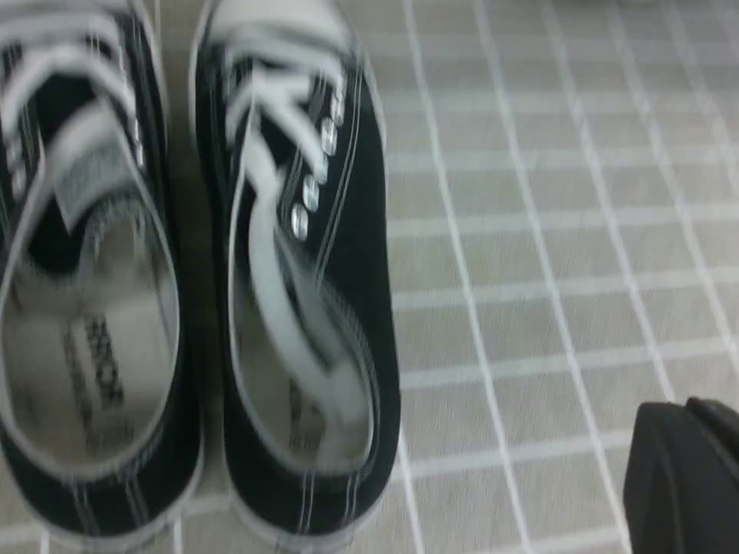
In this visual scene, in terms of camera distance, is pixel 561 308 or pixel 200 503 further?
pixel 561 308

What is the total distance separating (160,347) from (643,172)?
288mm

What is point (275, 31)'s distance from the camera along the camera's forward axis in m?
0.319

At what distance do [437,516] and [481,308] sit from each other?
0.105 meters

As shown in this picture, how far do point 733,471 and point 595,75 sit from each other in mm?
382

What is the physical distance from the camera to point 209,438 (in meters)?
0.297

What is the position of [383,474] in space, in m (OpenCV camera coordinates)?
(0.005, 0.073, 0.257)

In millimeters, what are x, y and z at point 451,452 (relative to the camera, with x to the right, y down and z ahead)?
(37, 80, 314)

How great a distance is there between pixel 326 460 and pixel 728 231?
29.0 centimetres

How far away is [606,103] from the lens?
0.422m

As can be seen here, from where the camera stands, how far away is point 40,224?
0.825ft

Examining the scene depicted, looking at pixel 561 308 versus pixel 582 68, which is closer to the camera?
pixel 561 308

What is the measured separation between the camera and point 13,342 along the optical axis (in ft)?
0.829

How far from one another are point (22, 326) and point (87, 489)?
0.267 ft

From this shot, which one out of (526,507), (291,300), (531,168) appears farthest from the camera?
(531,168)

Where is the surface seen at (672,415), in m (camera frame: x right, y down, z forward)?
(0.047, 0.022, 0.106)

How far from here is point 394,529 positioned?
0.965 feet

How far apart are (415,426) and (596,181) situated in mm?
185

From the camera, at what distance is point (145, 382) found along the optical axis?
0.281 m

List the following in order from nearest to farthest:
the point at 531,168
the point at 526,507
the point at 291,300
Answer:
the point at 291,300 < the point at 526,507 < the point at 531,168

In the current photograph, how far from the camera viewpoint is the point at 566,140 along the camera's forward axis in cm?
40.5

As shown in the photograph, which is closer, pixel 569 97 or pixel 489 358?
pixel 489 358

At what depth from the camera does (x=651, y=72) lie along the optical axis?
17.27 inches
